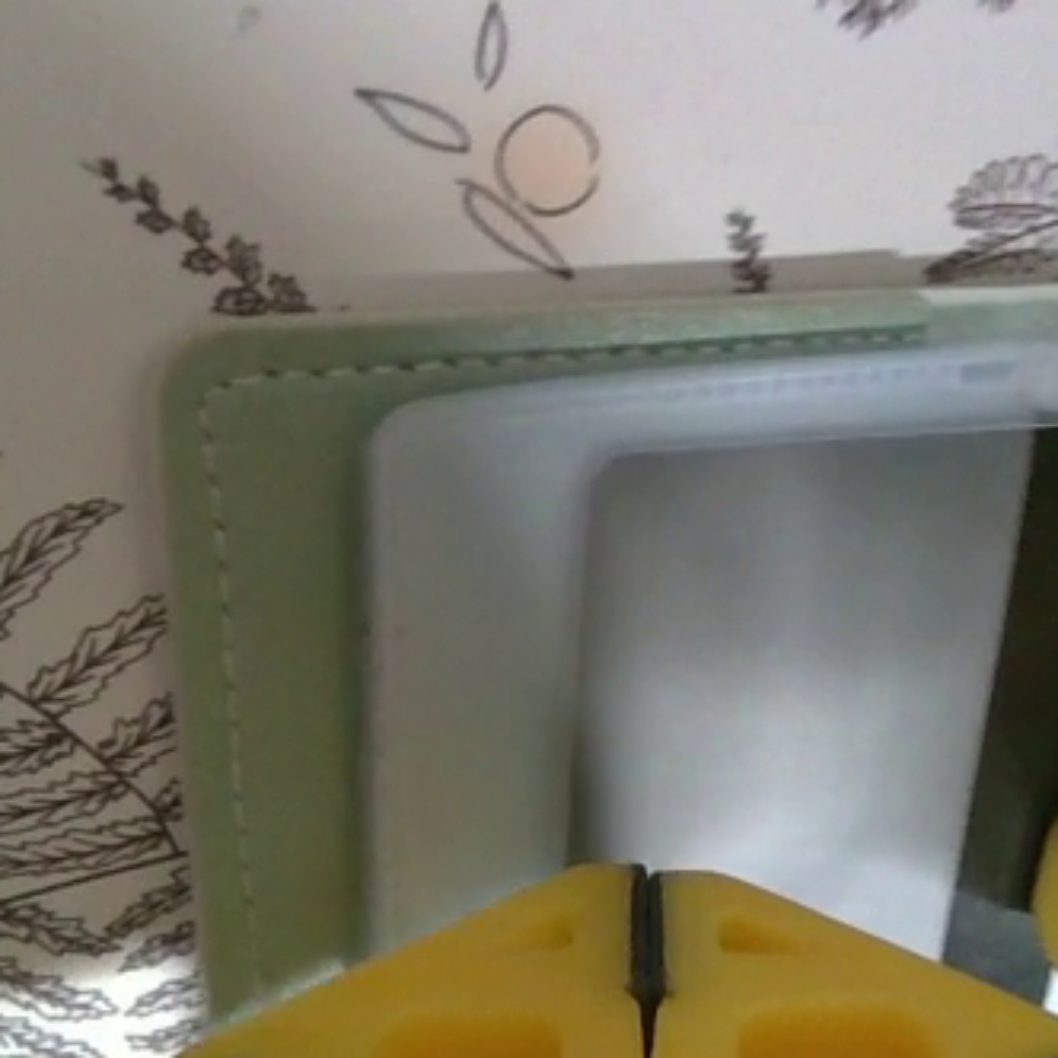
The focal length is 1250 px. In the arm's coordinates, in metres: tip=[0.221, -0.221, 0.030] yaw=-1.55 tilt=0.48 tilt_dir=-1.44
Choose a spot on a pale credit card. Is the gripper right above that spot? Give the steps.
Pale credit card: at (801, 670)
Going straight down, the gripper lands at: (578, 839)
Offset right in the image ≈ 0.021 m
Offset up in the image ≈ 0.011 m
Image right, in the arm's axes = (cos(yaw), sin(yaw)) = (cos(-1.55), sin(-1.55)) = (0.021, -1.000)
Image up, in the arm's axes = (-sin(yaw), cos(yaw)) = (1.000, 0.021)
Move = offset right · image right + offset up · image up = 0.021 · (0.021, -1.000) + 0.011 · (1.000, 0.021) = (0.011, -0.021) m
New position = tip + move = (0.221, -0.221) + (0.011, -0.021) = (0.232, -0.242) m
Length of the move = √(0.011² + (-0.021)²) = 0.024 m
Lined up (within 0.02 m)? 0.024 ≥ 0.02, so no
